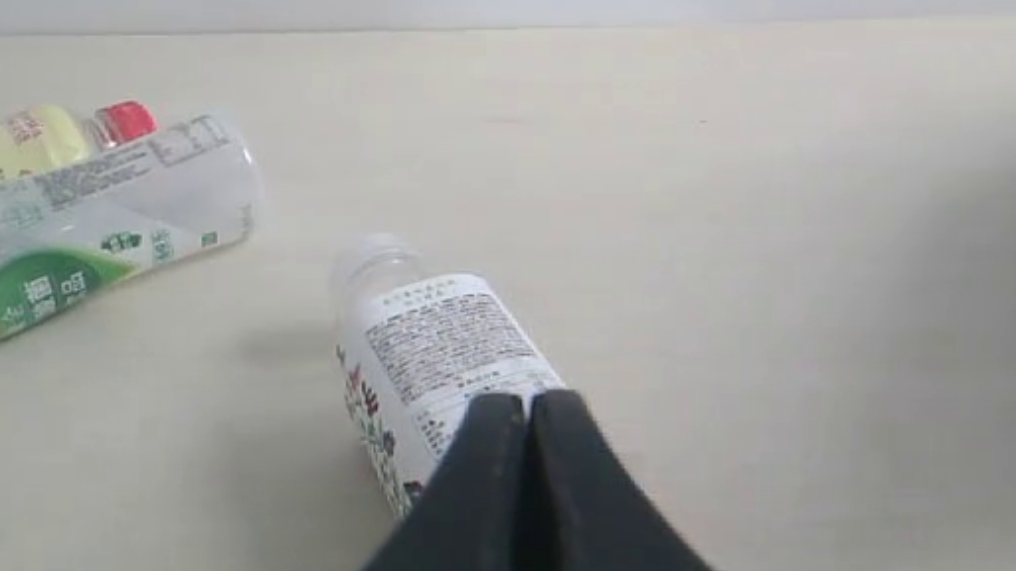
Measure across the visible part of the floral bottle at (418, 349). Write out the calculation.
True span ~ 6.3 cm
Edge pixels: (348, 408), (490, 291)
Span in pixels = sqrt((490 - 348)**2 + (408 - 291)**2) = 184 px
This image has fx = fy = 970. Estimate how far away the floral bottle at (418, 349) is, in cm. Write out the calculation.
Distance = focal length * true span / span in pixels = 970 * 6.3 / 184 = 33.2 cm
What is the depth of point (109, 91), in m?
0.619
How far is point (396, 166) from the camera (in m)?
0.538
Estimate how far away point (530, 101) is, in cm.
60.1
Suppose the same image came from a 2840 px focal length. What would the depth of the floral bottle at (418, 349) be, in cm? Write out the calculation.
Distance = focal length * true span / span in pixels = 2840 * 6.3 / 184 = 97.2 cm
